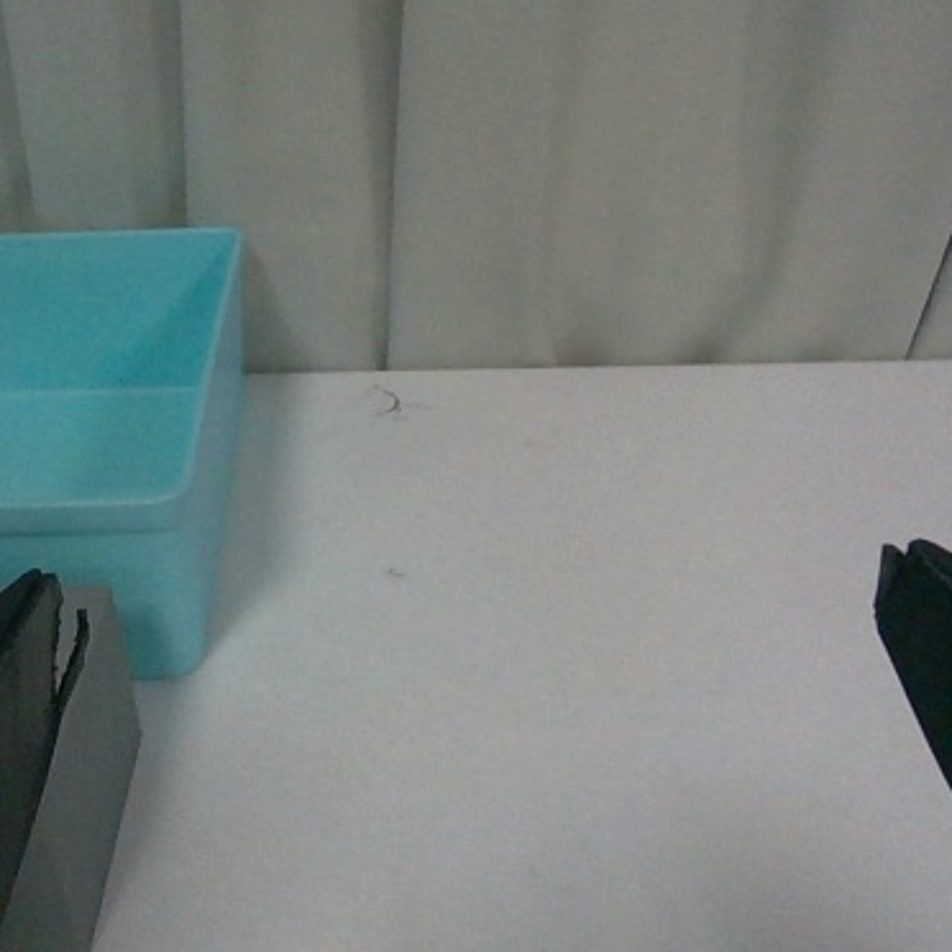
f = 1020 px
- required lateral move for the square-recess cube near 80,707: left
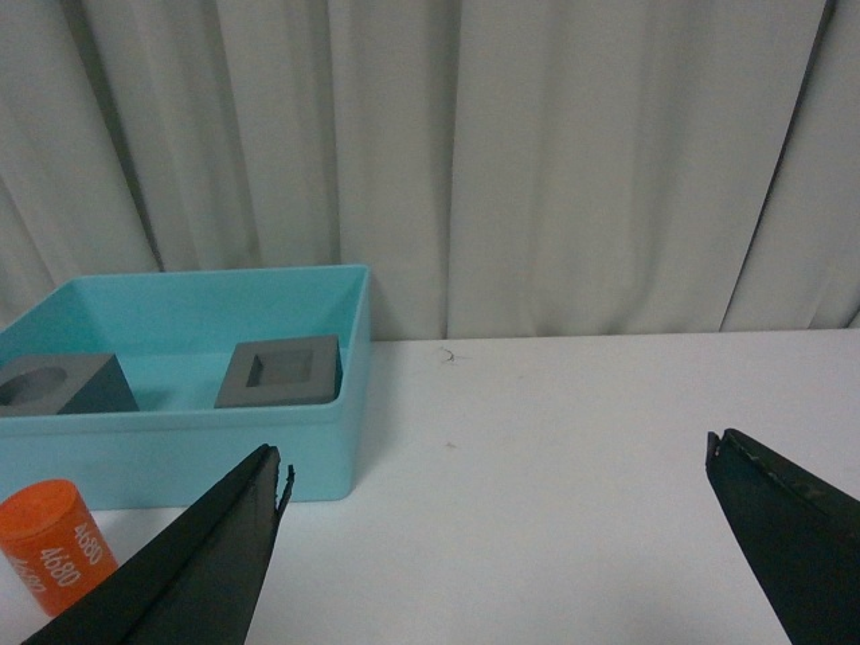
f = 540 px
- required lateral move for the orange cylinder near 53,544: left
